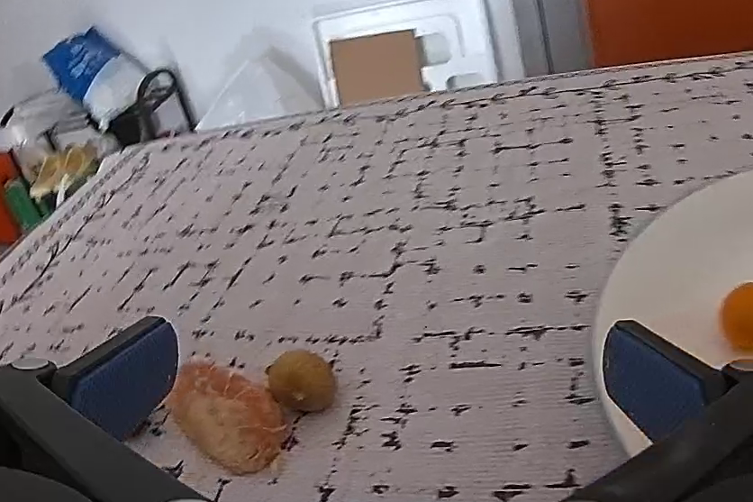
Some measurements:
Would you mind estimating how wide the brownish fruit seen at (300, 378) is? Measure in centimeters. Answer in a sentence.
The real width of the brownish fruit seen at (300, 378) is roughly 2.7 cm.
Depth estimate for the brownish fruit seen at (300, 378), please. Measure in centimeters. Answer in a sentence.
The brownish fruit seen at (300, 378) appears at a camera distance of 25.4 cm.
